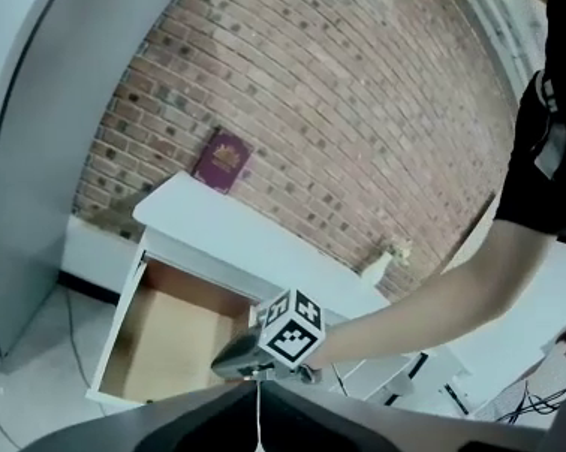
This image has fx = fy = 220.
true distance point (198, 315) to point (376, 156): 1.012 m
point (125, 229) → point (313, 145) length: 0.852 m
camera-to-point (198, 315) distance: 0.519 m
